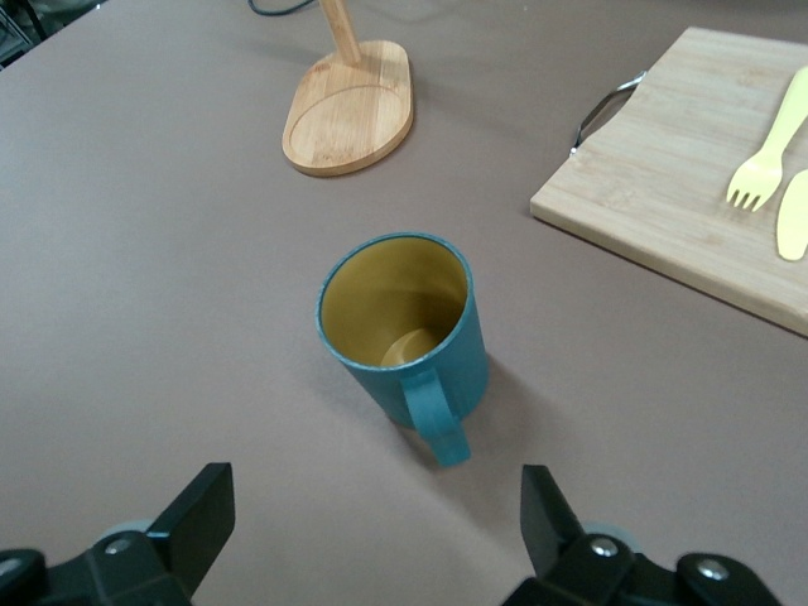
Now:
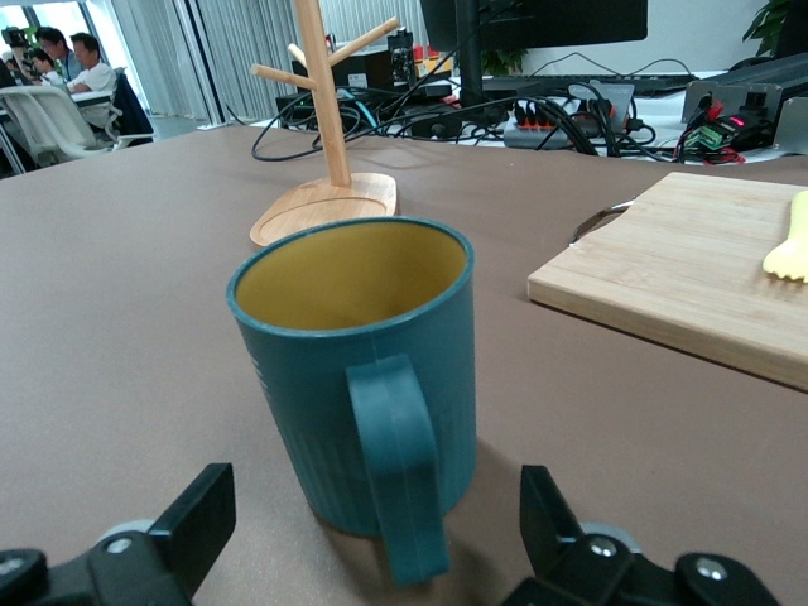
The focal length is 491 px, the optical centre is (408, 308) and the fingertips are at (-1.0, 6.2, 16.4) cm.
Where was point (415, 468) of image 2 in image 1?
[446, 433]
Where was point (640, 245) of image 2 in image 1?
[632, 153]
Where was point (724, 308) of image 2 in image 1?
[684, 233]
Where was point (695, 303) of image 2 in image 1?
[663, 228]
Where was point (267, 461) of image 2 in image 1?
[345, 380]
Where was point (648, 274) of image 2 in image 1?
[632, 193]
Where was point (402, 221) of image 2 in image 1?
[417, 237]
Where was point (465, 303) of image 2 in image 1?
[469, 326]
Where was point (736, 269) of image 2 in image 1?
[709, 183]
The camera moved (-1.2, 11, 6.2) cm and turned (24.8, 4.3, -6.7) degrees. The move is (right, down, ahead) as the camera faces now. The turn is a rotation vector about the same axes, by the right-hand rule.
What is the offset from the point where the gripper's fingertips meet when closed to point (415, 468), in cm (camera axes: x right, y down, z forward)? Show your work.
Match in image 1: (446, 433)
Lens distortion: small
Without the rotation = (446, 433) rotated by (-24.8, -4.3, 6.7) degrees = (380, 708)
Disparity in y = 708 − 468 = 240 px
Pixels from centre = 708 − 308 = 400 px
Depth = (focal length × move down − pixels from centre × move ahead) / disparity = (491 × 11 − 400 × 6.2) / 240 = (5401 − 2480) / 240 = 2921 / 240 = 12.2 cm
Right of the camera = (x − centre x) × depth / focal length = (415 − 408) × 12.2 / 491 = 0.2 cm
Down from the camera = (y − centre y) × depth / focal length = (468 − 308) × 12.2 / 491 = 4.0 cm
Offset = (right, down, depth) − fingertips = (0.2, 4.0, 12.2) − (-1.0, 6.2, 16.4) = (1.2, -2.2, -4.2) cm
If I closed now, would that point be between the fingertips? no
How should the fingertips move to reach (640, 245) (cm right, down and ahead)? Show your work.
Match in image 1: (632, 153)
Lens distortion: small
Without the rotation = (632, 153) rotated by (-24.8, -4.3, 6.7) degrees = (586, 395)
Disparity in y = 395 − 245 = 150 px
Pixels from centre = 395 − 308 = 87 px
Depth = (focal length × move down − pixels from centre × move ahead) / disparity = (491 × 11 − 87 × 6.2) / 150 = (5401 − 539.4) / 150 = 4861.6 / 150 = 32.4 cm
Right of the camera ≈ 15.5 cm
Down from the camera ≈ -4.2 cm
Offset = (right, down, depth) − fingertips = (15.5, -4.2, 32.4) − (-1.0, 6.2, 16.4) = (16.5, -10.4, 16.0) cm
If I closed now, would that point be between the fingertips? no
